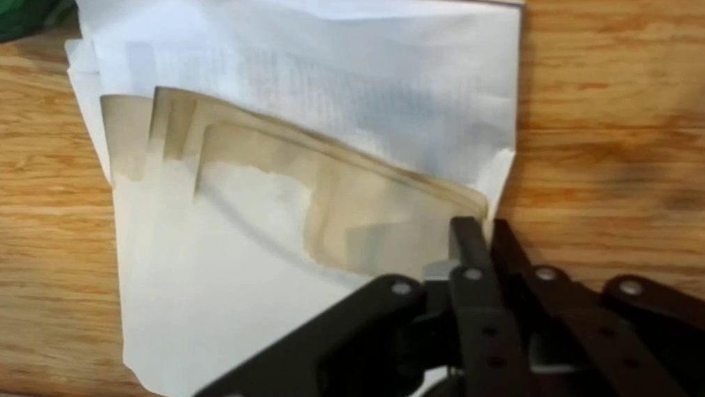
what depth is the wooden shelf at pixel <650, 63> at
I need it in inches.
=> 5.3 in or so.
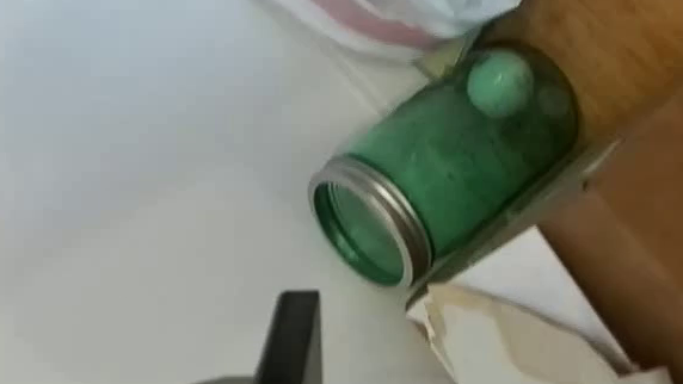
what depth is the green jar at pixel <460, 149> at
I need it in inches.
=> 21.1 in or so.
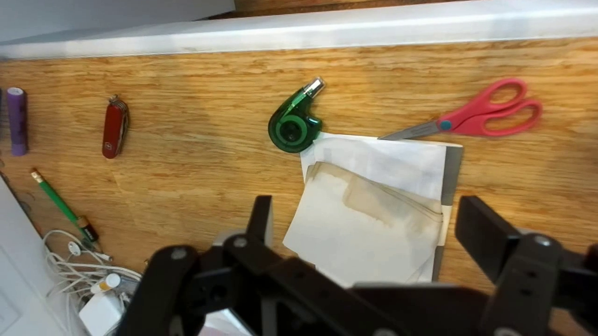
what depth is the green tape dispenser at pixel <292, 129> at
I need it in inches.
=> 13.5 in or so.
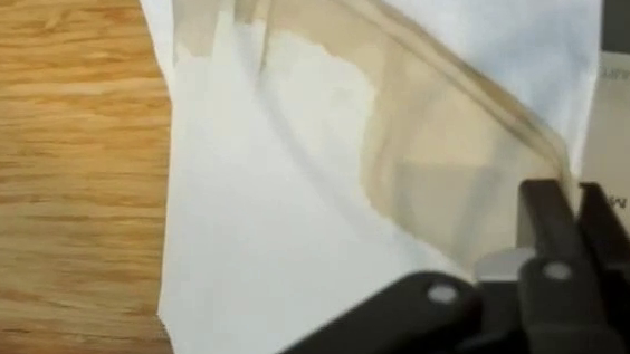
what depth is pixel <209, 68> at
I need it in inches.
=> 9.3 in or so.
